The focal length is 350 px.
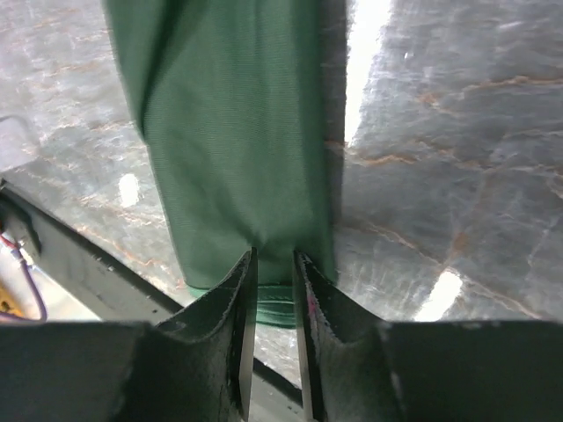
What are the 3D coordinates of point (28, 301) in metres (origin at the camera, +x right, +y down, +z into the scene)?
(-0.460, 0.164, 0.623)

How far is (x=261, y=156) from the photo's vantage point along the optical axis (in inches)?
5.45

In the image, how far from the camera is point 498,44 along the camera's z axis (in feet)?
0.263

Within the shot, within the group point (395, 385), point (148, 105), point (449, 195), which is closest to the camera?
point (395, 385)

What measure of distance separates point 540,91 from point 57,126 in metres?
0.255

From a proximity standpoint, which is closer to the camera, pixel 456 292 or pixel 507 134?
pixel 507 134

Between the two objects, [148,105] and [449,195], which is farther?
[148,105]

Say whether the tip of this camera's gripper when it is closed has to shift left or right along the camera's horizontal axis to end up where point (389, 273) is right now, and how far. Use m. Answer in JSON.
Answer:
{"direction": "right", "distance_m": 0.044}

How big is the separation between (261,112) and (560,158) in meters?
0.092

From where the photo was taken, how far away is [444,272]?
11.8cm

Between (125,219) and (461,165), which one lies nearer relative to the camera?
(461,165)

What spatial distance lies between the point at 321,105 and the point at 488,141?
51mm

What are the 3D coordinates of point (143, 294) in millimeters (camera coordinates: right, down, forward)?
(-113, 69, 285)

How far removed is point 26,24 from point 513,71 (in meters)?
0.230

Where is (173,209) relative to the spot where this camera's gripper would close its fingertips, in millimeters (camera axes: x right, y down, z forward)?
(-58, -22, 46)

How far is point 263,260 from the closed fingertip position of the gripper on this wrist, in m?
0.017

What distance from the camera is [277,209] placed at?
0.481 ft

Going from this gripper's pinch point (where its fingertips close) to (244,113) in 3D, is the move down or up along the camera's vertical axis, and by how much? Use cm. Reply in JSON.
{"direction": "up", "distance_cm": 5.9}

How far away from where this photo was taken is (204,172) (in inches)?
6.48

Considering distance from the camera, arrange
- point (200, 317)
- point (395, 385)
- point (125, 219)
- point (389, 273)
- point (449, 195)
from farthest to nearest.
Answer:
point (125, 219) → point (389, 273) → point (449, 195) → point (200, 317) → point (395, 385)

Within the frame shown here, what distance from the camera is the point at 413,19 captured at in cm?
8.7

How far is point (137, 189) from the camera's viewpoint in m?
0.206

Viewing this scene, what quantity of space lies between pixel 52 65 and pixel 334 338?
217mm

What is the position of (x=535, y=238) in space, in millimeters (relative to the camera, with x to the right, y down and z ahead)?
(72, 8, 96)

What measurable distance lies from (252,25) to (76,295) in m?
0.395

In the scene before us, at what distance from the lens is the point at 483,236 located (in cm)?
10.4

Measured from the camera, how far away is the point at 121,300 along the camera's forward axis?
320 millimetres
